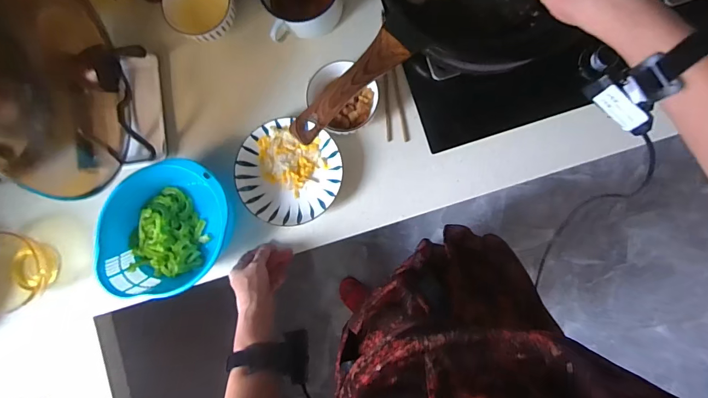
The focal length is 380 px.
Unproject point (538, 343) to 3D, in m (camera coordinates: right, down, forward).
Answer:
(0.152, 0.117, 0.306)

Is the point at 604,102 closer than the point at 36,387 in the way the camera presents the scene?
Yes

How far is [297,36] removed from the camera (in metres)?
0.678

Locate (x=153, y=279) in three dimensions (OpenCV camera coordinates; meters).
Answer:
(-0.341, 0.137, 0.687)

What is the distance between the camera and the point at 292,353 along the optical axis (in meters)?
0.551

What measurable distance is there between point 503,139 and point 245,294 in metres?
0.495

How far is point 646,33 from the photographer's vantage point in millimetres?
295

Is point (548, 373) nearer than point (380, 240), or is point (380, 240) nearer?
point (548, 373)

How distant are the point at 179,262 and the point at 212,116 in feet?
0.885

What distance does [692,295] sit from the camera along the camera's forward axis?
1396mm

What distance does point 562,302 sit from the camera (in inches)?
54.94

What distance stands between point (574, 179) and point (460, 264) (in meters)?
0.929

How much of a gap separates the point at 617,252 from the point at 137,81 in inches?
63.01

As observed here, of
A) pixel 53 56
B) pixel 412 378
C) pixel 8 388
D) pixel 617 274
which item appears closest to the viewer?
pixel 412 378

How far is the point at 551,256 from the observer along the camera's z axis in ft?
4.623

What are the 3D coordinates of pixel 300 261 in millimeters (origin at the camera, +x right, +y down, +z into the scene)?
(-184, 216, 1367)

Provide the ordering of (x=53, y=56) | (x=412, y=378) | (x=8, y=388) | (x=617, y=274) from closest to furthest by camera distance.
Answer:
(x=412, y=378), (x=53, y=56), (x=8, y=388), (x=617, y=274)

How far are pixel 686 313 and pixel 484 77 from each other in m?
1.501

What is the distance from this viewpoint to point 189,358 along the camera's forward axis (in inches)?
34.15

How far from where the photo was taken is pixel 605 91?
343mm

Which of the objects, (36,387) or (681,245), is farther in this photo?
(681,245)

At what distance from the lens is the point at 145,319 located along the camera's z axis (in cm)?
79.4

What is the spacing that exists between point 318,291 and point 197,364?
65.3 centimetres
